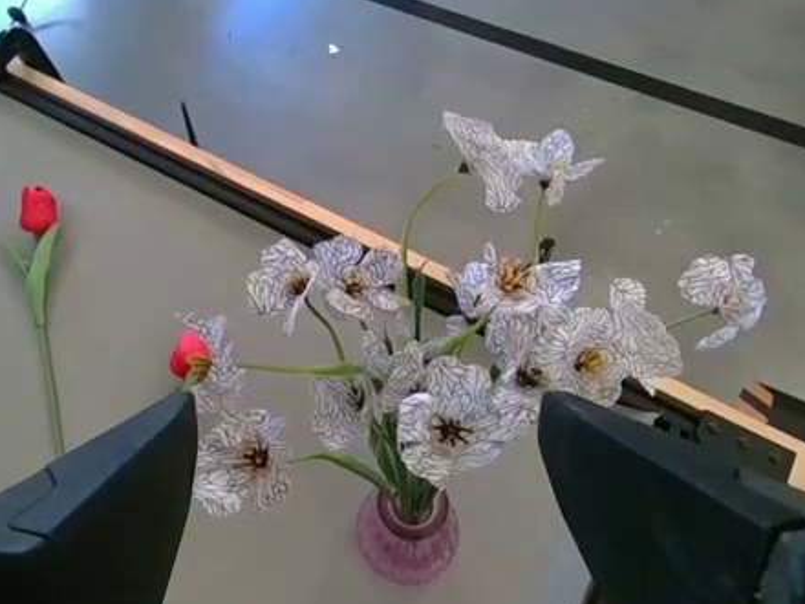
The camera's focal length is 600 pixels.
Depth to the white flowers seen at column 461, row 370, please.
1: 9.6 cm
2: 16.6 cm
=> 2
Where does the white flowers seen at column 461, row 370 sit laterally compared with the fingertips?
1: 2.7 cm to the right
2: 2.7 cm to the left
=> 1
